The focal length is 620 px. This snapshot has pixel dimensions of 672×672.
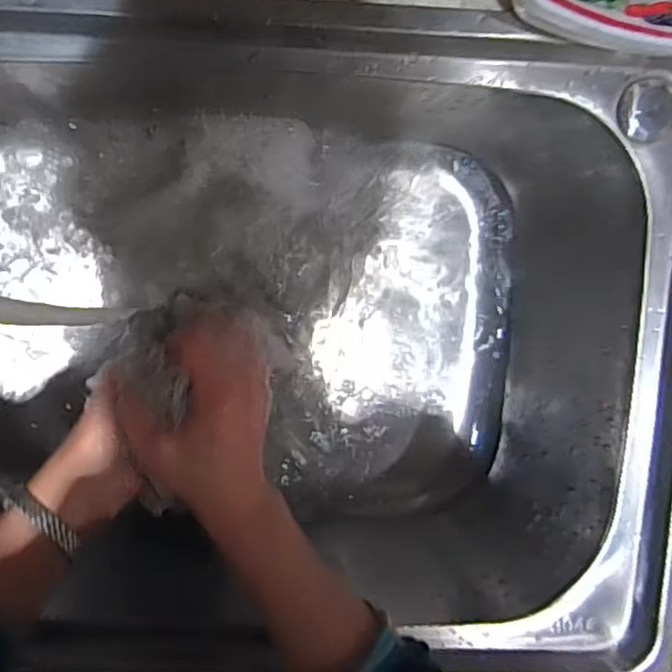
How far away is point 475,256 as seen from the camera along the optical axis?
0.56 m

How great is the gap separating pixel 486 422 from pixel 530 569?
13.7cm

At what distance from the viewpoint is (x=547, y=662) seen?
45.5 cm

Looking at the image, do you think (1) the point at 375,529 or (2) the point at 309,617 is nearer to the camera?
(2) the point at 309,617

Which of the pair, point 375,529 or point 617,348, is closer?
point 617,348

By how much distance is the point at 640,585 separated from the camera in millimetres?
467

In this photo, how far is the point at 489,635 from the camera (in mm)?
458

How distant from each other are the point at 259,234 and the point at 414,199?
0.14m

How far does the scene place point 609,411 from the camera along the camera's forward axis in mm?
472

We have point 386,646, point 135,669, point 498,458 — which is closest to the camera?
point 386,646

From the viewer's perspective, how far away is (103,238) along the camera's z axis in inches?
19.12

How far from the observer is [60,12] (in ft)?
1.00

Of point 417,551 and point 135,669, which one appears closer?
point 135,669

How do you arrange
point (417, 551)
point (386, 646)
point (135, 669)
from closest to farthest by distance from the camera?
1. point (386, 646)
2. point (135, 669)
3. point (417, 551)

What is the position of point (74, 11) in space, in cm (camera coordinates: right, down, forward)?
(-14.4, -17.8, 30.7)

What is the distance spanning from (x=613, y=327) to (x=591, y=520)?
133 millimetres

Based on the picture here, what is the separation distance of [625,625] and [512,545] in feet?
0.26

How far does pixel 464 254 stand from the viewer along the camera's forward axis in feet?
1.85

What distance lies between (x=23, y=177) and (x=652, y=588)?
1.776ft

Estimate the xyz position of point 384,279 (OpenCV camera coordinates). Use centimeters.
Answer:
(3.4, -5.1, 56.8)

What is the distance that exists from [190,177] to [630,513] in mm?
387

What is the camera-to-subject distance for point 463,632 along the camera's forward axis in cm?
46.0

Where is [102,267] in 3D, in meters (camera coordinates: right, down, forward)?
(-0.200, -0.058, 0.489)
